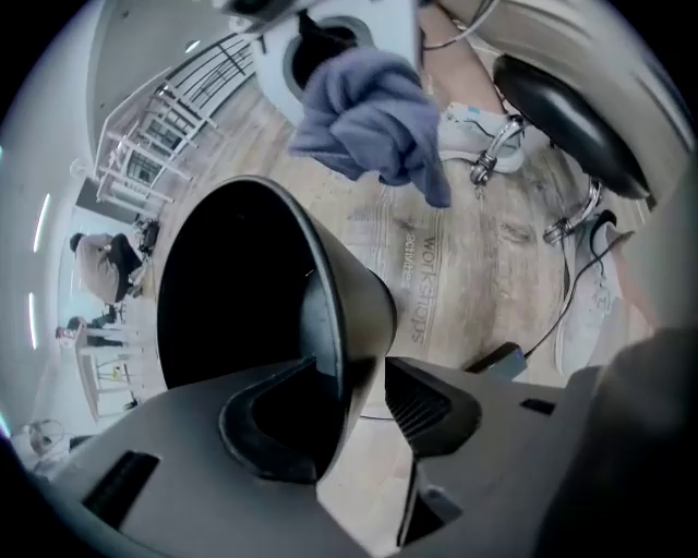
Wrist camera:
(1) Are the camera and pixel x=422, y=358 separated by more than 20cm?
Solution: yep
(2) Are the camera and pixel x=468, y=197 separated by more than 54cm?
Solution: nope
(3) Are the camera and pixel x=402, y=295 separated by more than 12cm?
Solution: yep
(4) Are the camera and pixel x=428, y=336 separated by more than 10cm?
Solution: yep
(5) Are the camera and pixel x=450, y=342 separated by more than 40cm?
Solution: nope
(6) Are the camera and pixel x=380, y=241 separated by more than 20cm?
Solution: yep
